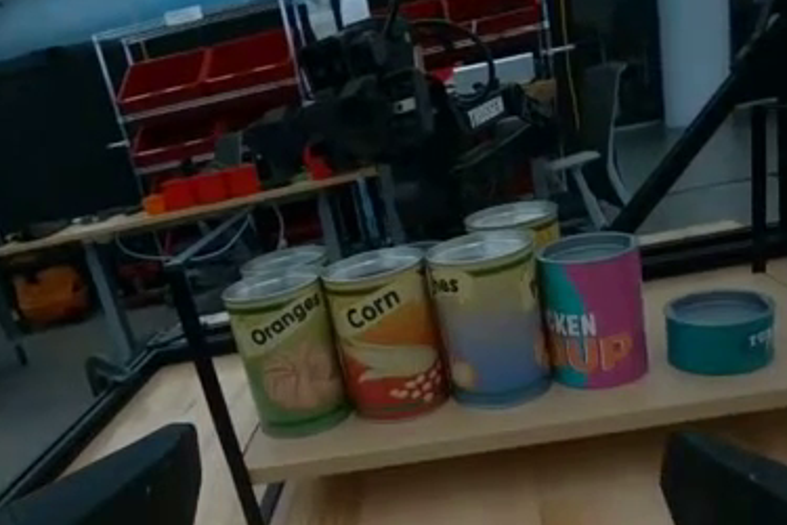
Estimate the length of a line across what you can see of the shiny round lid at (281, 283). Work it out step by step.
True span ≈ 6.3 cm
Opposite edges: (222, 295), (317, 276)
Apparent span = √((317 - 222)² + (295 - 276)²) = 97 px
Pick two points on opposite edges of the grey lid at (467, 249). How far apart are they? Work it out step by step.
True span ≈ 6.7 cm
Opposite edges: (428, 254), (532, 241)
Apparent span = √((532 - 428)² + (254 - 241)²) = 105 px
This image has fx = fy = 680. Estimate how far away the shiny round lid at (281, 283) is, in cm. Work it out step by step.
Depth = focal length × true span / apparent span = 680 × 6.3 / 97 = 44.2 cm
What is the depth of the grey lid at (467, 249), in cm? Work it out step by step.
Depth = focal length × true span / apparent span = 680 × 6.7 / 105 = 43.4 cm
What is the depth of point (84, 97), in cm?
415.6
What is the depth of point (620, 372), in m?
0.422
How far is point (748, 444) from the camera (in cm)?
41.5
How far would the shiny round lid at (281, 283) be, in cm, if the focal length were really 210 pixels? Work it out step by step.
Depth = focal length × true span / apparent span = 210 × 6.3 / 97 = 13.6 cm
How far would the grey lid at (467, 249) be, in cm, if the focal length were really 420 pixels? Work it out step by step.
Depth = focal length × true span / apparent span = 420 × 6.7 / 105 = 26.8 cm
